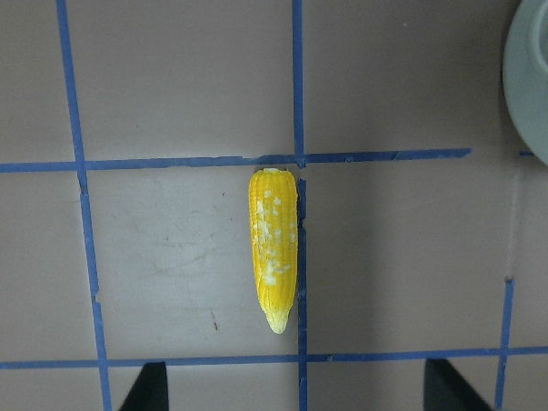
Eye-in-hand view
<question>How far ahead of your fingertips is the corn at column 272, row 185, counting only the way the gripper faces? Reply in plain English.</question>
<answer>25.9 centimeters along the approach axis.</answer>
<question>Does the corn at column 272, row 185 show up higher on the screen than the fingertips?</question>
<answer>Yes.</answer>
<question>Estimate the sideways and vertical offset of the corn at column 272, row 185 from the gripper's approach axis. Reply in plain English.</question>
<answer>To center the corn at column 272, row 185 on the tool axis, the gripper moves 0.2 centimeters to the left and 6.2 centimeters up.</answer>
